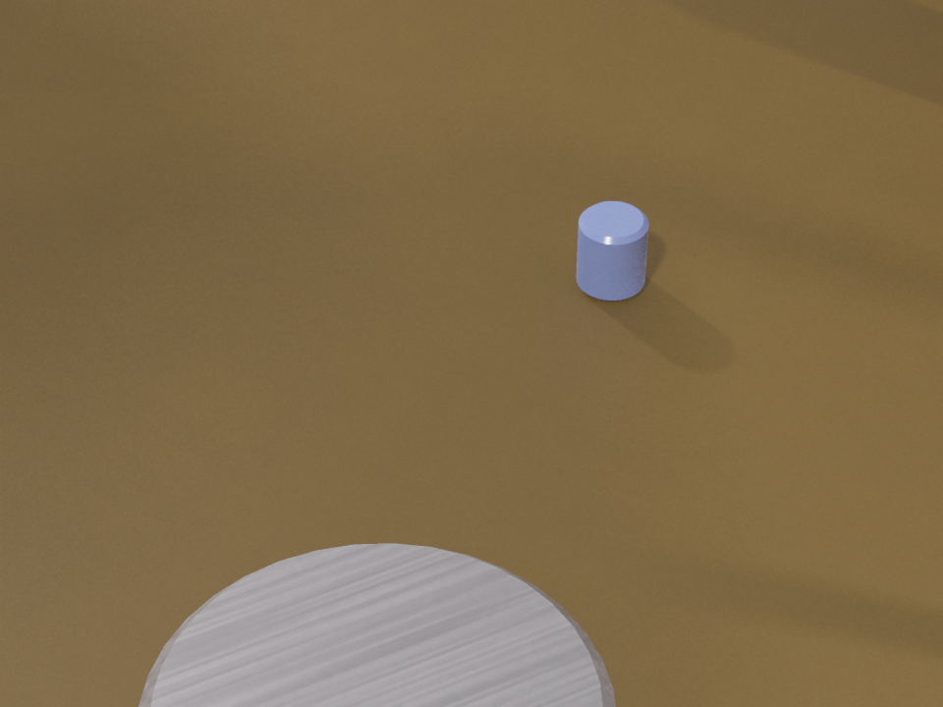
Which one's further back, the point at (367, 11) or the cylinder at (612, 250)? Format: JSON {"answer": "point at (367, 11)"}
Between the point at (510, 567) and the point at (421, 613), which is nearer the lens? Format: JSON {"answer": "point at (421, 613)"}
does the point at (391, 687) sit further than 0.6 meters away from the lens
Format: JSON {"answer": false}
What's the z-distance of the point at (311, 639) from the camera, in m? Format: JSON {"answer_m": 0.331}
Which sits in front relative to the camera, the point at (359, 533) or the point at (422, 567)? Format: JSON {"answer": "point at (422, 567)"}
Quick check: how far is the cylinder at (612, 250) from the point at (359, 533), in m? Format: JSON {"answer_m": 0.107}
